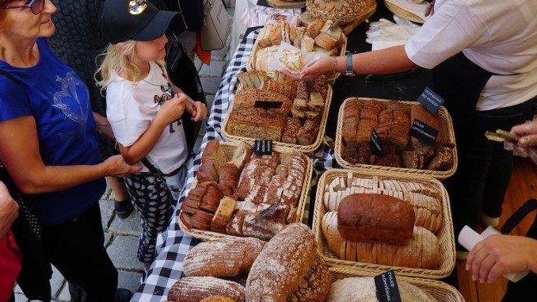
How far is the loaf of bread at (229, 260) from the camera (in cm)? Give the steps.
Opposite edges: (183, 261), (258, 255)
Real size ≈ 27.0 cm
Apparent size = sqrt((258 - 183)^2 + (261 - 255)^2) = 75 px
Focal length ≈ 480 px
Distance from the camera = focal length * real size / apparent size = 480 * 27.0 / 75 = 172.8 cm
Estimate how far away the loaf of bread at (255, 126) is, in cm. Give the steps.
Opposite edges: (227, 119), (284, 127)
Real size ≈ 28.2 cm
Apparent size = sqrt((284 - 227)^2 + (127 - 119)^2) = 58 px
Distance from the camera = focal length * real size / apparent size = 480 * 28.2 / 58 = 233.4 cm
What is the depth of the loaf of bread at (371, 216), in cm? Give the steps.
Opposite edges: (337, 214), (414, 222)
Real size ≈ 28.8 cm
Apparent size = sqrt((414 - 337)^2 + (222 - 214)^2) = 77 px
Distance from the camera = focal length * real size / apparent size = 480 * 28.8 / 77 = 179.5 cm
